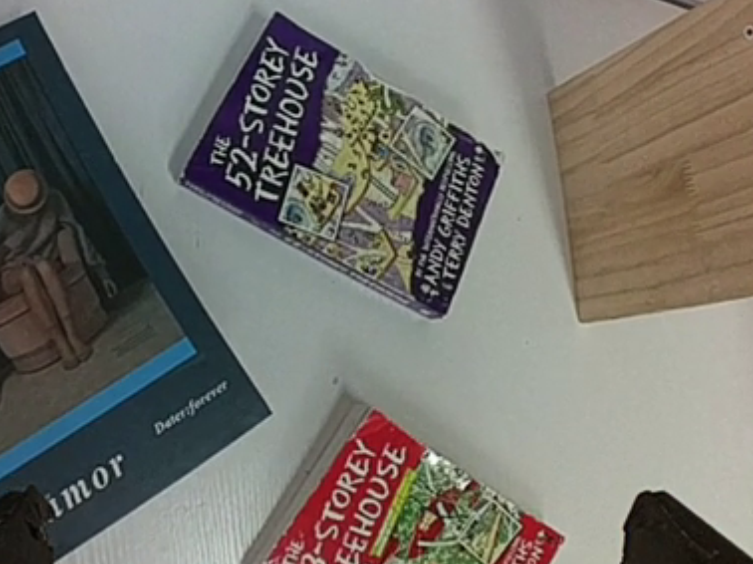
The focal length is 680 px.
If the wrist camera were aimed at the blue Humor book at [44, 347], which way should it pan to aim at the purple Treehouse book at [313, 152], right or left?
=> right
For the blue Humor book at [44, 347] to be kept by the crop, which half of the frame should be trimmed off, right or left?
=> right
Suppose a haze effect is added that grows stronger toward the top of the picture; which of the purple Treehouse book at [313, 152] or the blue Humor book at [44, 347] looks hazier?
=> the purple Treehouse book
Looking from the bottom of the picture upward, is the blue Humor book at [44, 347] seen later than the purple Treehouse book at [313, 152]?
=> no
